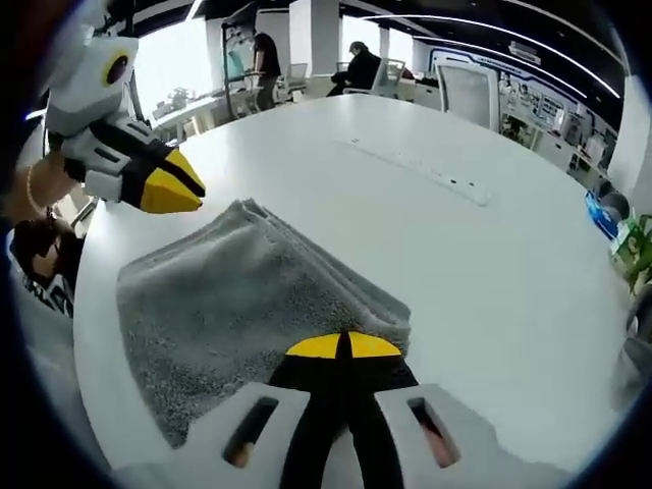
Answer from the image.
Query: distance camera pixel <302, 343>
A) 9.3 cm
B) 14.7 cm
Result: A) 9.3 cm
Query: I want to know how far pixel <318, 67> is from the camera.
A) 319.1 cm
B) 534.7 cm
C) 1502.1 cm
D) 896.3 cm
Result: A) 319.1 cm
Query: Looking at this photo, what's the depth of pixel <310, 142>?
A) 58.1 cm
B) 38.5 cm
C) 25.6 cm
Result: B) 38.5 cm
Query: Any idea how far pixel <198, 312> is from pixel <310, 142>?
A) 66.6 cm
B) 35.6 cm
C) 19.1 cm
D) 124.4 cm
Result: B) 35.6 cm
